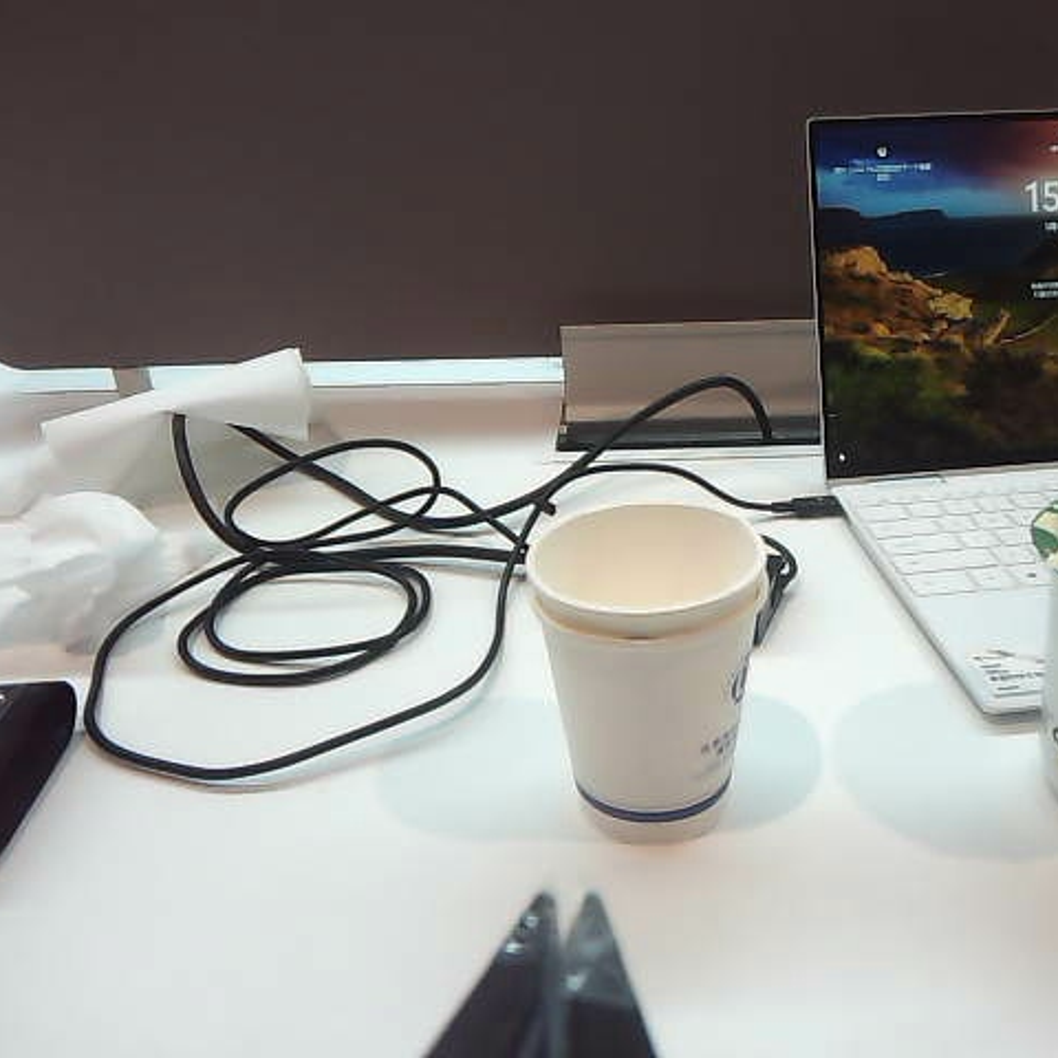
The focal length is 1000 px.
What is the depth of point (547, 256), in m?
0.695
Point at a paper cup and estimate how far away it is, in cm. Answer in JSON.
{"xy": [651, 664], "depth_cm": 28.3}
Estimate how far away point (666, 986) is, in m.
0.278
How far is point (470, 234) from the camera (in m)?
0.686
